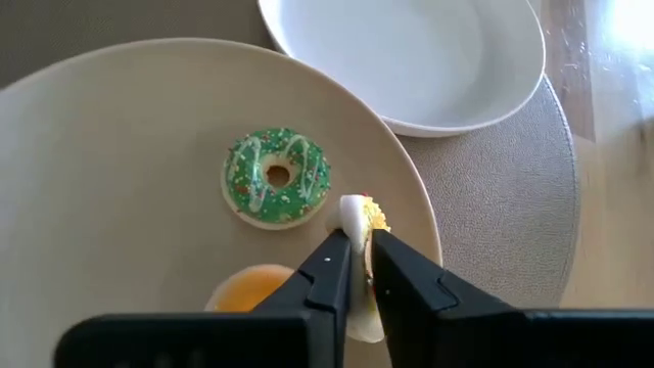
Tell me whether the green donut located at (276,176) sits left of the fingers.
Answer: Yes.
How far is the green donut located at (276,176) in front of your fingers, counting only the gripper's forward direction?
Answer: 5.3cm.
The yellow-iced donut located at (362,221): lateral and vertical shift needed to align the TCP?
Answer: Left 0.2cm, up 0.9cm.
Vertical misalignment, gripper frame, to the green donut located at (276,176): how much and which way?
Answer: Up 0.4cm.
